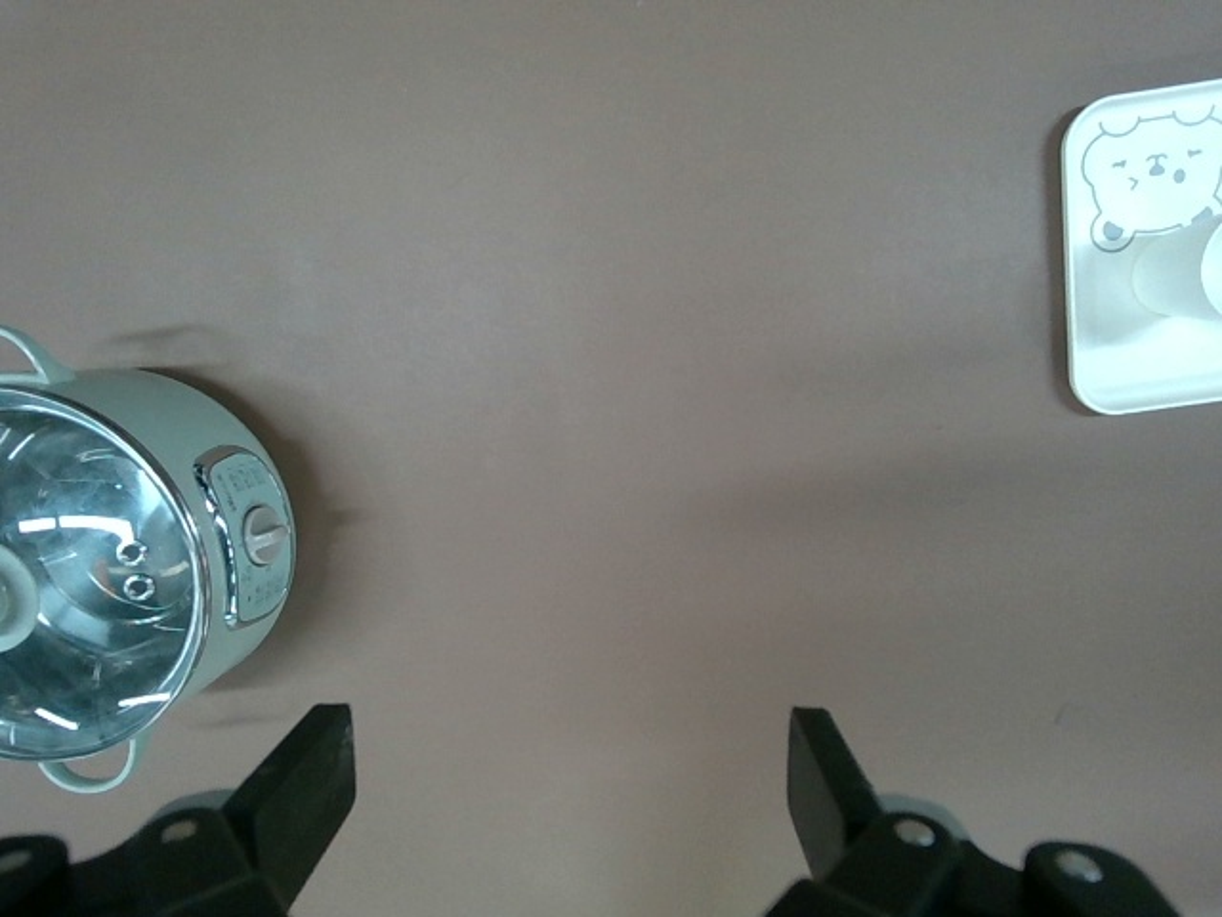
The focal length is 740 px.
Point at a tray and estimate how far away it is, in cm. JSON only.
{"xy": [1106, 363], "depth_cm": 53.9}
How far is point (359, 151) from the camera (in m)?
0.535
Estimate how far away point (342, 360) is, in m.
0.560
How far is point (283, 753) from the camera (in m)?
0.127
